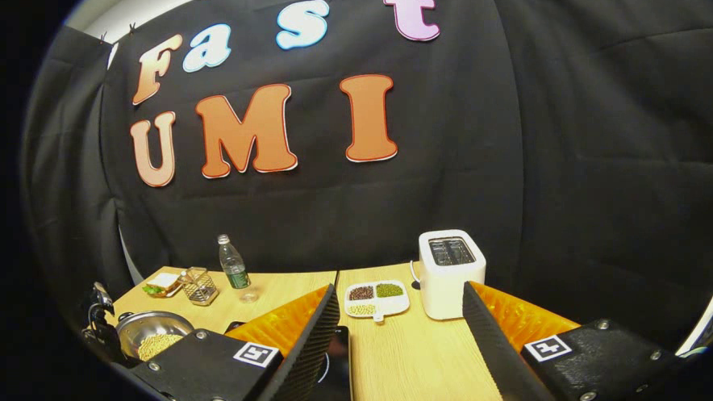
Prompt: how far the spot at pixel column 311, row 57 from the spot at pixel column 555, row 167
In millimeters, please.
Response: ~877 mm

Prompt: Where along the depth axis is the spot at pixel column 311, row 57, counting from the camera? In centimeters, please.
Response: ~70.1 cm

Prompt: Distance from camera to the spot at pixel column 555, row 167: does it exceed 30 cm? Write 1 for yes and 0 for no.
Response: 1

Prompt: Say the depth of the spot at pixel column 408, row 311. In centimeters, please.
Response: ~51.9 cm

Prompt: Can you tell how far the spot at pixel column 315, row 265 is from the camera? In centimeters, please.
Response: ~84.9 cm

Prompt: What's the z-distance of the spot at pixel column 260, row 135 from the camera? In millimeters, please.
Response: ~751 mm

